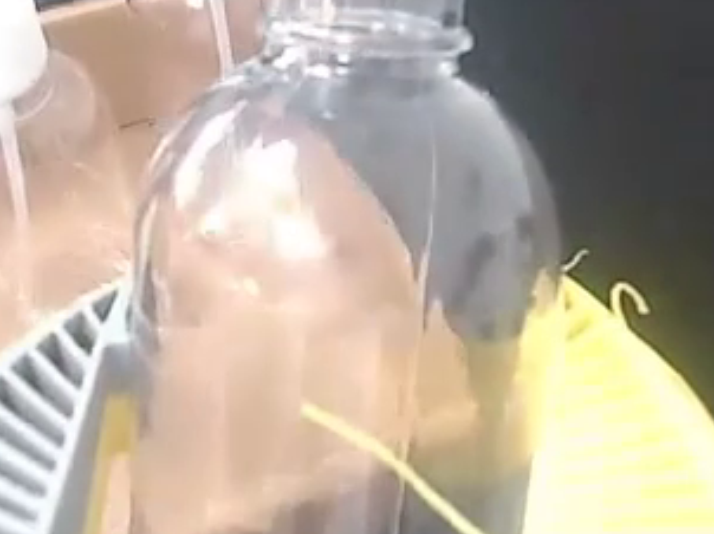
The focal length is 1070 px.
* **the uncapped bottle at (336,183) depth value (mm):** 101
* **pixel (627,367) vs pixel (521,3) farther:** pixel (521,3)
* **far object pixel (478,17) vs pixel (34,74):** pixel (478,17)
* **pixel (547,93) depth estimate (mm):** 370
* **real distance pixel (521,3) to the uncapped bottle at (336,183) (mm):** 315
